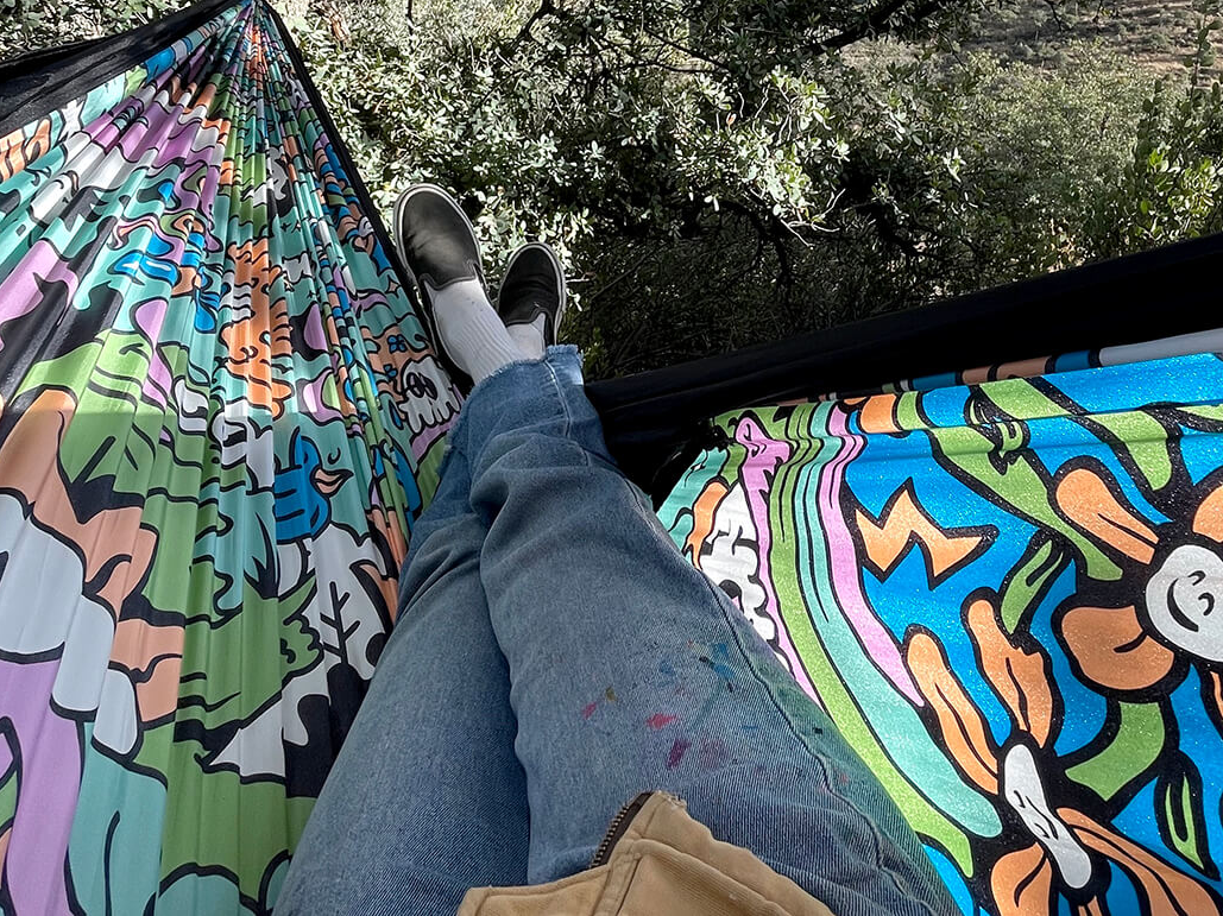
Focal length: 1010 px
Q1. I'm wondering whether the white sock @ (472, 329) is less wide than 10 centimetres. True or false?
A1. true

Q2. Roughly how long would you say the denim cuff @ (517, 397) is, in cm?
A2. 15.3 centimetres

Q3. Compare the depth of the denim cuff @ (517, 397) and the white sock @ (472, 329); which is closer to the camera?
A3. the denim cuff

